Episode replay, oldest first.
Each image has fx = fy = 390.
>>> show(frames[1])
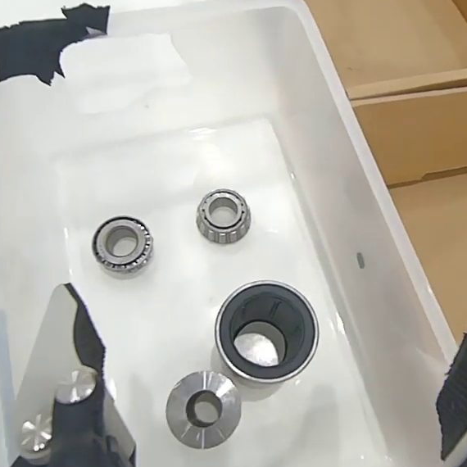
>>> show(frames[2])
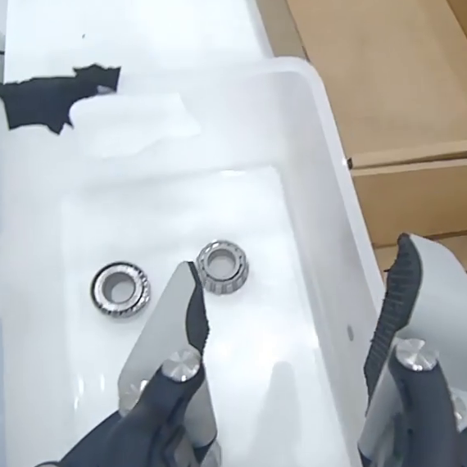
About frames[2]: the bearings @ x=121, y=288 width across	3.7cm
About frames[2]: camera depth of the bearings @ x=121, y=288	26.9cm
